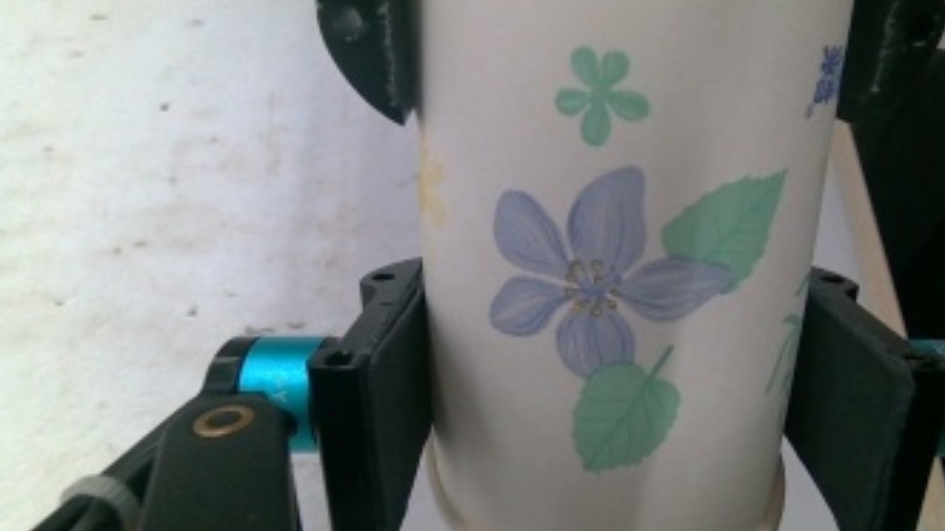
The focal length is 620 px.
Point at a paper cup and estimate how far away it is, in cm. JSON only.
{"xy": [632, 75], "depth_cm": 5.5}
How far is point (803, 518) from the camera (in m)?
0.149
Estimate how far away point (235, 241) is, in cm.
17.5
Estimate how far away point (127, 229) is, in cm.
17.7
